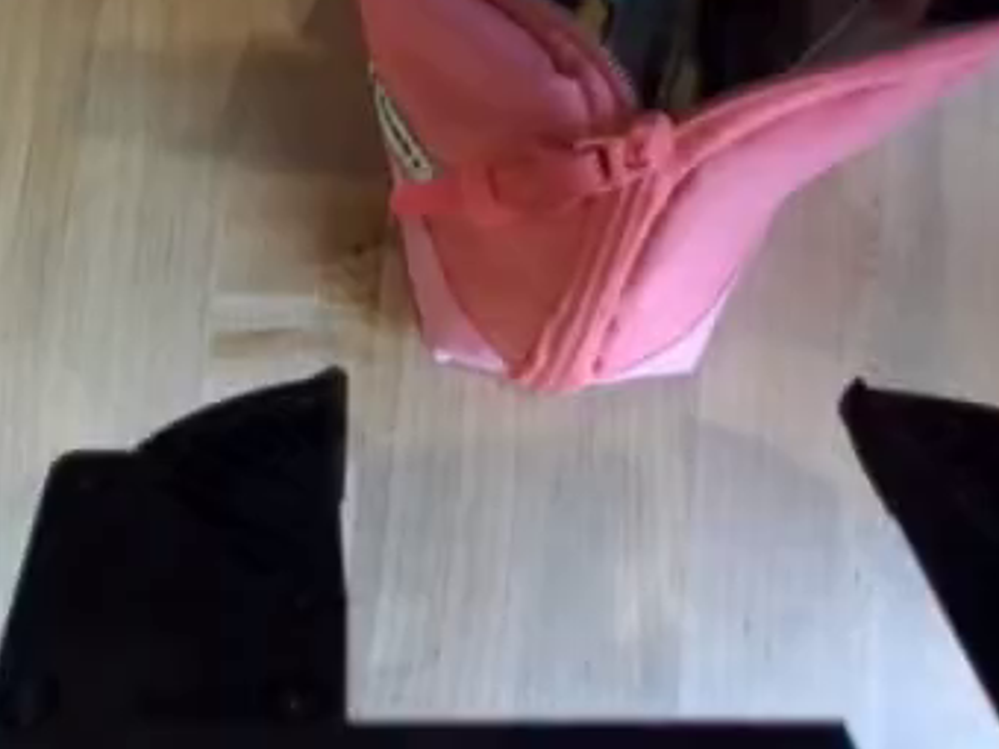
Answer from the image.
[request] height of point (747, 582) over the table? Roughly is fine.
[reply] 0 millimeters.
